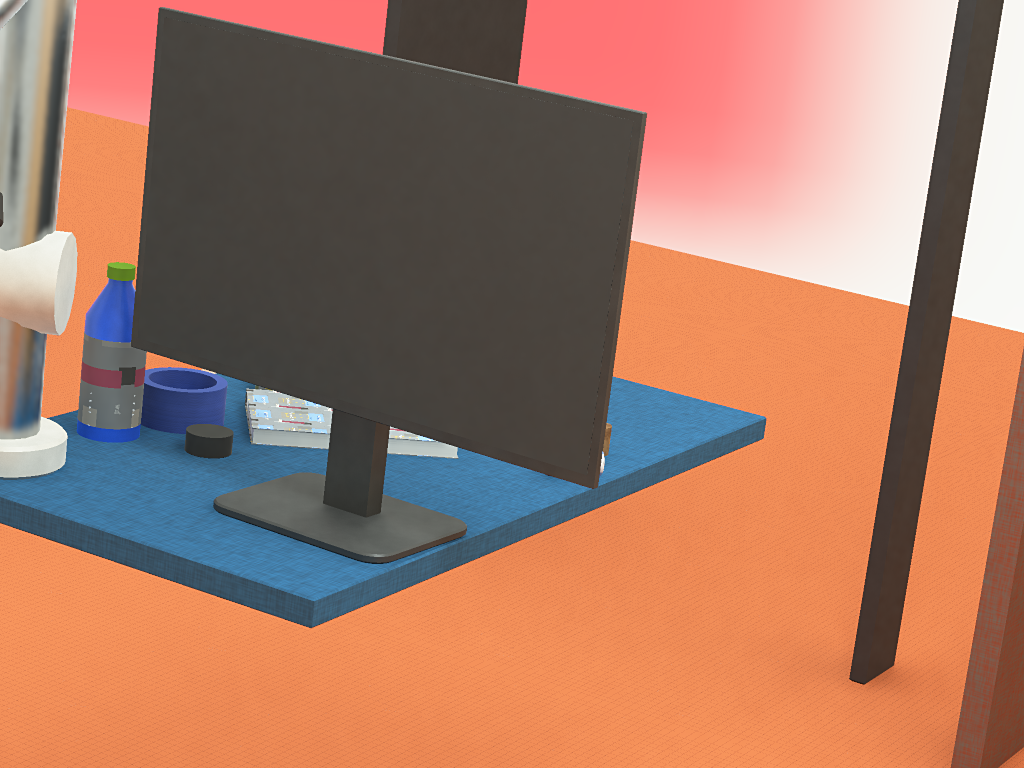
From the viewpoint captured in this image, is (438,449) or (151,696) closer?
(438,449)

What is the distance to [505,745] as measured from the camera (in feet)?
13.359

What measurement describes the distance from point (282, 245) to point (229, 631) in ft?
6.083

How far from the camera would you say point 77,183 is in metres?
7.766

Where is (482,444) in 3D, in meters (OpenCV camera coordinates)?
(-0.029, 0.059, 2.550)

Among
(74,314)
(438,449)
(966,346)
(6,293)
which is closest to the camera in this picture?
(6,293)

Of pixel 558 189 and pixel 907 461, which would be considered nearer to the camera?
pixel 558 189

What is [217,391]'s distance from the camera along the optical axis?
290.4 cm

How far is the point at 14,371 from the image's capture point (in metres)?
2.665

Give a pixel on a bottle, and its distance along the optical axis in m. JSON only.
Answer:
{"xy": [111, 363], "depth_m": 2.809}

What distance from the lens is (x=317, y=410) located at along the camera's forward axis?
297.8cm

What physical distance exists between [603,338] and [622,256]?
0.081m

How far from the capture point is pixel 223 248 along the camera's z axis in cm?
269.2

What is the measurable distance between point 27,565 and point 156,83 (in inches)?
80.45

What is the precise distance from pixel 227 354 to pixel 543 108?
1.548 feet

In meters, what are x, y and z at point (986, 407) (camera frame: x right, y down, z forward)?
(1.165, 0.058, 6.463)

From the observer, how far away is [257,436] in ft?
9.472

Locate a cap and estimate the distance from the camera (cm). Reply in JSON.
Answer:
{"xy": [209, 441], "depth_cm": 281.4}

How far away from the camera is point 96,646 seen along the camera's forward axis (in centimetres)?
426.8
